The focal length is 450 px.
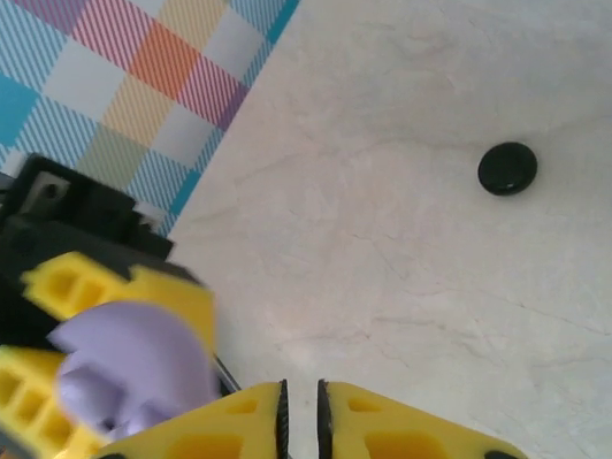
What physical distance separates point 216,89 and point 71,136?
0.245 meters

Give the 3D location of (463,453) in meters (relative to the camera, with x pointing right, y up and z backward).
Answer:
(0.021, -0.031, -0.062)

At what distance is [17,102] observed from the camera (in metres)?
0.602

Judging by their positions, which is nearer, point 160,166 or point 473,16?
point 473,16

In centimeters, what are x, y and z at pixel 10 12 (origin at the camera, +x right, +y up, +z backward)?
(-37.2, 27.4, -55.9)

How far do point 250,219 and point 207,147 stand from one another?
0.783 ft

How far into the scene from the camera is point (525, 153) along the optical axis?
0.393 meters

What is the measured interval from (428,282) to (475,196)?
0.092 meters

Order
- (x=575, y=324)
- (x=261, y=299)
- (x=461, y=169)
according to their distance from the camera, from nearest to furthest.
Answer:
(x=575, y=324) → (x=461, y=169) → (x=261, y=299)

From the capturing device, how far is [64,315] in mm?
137

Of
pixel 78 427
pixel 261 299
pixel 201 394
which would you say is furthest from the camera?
pixel 261 299

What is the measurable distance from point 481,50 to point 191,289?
44.5cm

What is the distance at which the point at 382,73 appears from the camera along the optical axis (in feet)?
1.823

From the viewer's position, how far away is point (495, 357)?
0.371m

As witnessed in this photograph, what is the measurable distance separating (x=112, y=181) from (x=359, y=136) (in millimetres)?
418

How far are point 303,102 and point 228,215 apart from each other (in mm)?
194

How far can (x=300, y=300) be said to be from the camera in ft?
1.719

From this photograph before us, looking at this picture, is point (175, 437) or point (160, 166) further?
point (160, 166)

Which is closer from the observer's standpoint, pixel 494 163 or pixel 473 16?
pixel 494 163

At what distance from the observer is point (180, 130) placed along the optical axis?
0.759 m

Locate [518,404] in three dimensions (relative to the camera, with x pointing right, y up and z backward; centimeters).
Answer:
(16.4, -13.5, -35.0)

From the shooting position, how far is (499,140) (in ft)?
1.409

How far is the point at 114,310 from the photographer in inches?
4.43
